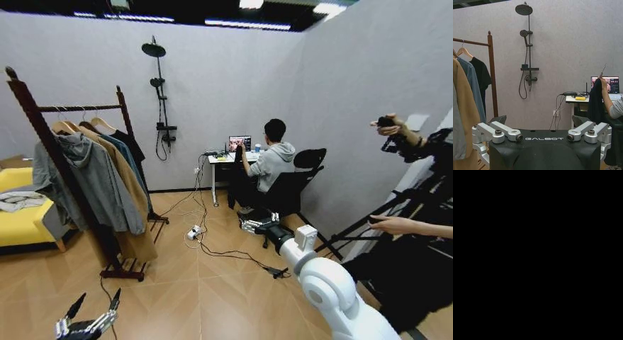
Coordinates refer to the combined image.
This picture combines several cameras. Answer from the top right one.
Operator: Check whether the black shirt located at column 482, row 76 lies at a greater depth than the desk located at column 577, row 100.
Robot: No
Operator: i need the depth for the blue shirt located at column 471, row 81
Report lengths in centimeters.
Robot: 102.3 cm
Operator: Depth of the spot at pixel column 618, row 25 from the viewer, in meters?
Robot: 1.894 m
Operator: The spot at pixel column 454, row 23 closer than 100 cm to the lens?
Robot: No
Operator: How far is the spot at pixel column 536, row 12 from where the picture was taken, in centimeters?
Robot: 210.6 cm
